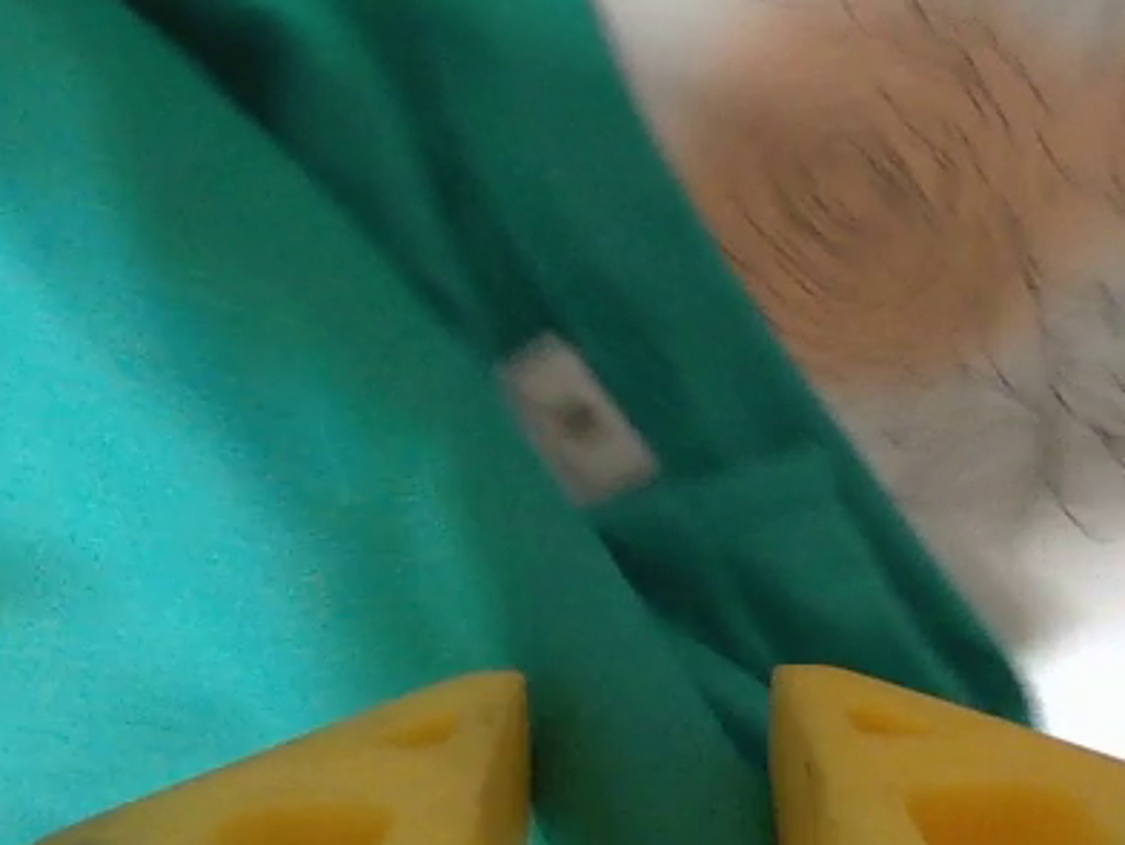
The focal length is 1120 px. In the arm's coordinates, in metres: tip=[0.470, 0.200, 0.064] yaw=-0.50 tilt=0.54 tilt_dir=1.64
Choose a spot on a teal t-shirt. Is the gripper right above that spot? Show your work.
Teal t-shirt: pixel (167, 147)
Spot straight below the gripper: (661, 712)
Error right in the image ≈ -0.052 m
Error up in the image ≈ 0.051 m
Image right, in the arm's axes = (cos(yaw), sin(yaw)) = (cos(-0.50), sin(-0.50)) = (0.878, -0.479)
Image up, in the arm's axes = (-sin(yaw), cos(yaw)) = (0.479, 0.878)
Move = error right * image right + error up * image up = -0.052 * (0.878, -0.479) + 0.051 * (0.479, 0.878) = (-0.021, 0.070) m
New position = tip + move = (0.470, 0.200) + (-0.021, 0.070) = (0.449, 0.270) m
Length of the move = sqrt((-0.021)^2 + 0.070^2) = 0.073 m
Lined up (within 0.02 m)? 0.073 >= 0.02, so no
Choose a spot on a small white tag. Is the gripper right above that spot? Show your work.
Small white tag: pixel (582, 433)
Spot straight below the gripper: (661, 712)
Error right in the image ≈ -0.020 m
Error up in the image ≈ 0.020 m
Image right, in the arm's axes = (cos(yaw), sin(yaw)) = (cos(-0.50), sin(-0.50)) = (0.878, -0.479)
Image up, in the arm's axes = (-sin(yaw), cos(yaw)) = (0.479, 0.878)
Move = error right * image right + error up * image up = -0.020 * (0.878, -0.479) + 0.020 * (0.479, 0.878) = (-0.008, 0.027) m
New position = tip + move = (0.470, 0.200) + (-0.008, 0.027) = (0.462, 0.227) m
Length of the move = sqrt((-0.008)^2 + 0.027^2) = 0.028 m
Lined up (within 0.02 m)? 0.028 >= 0.02, so no
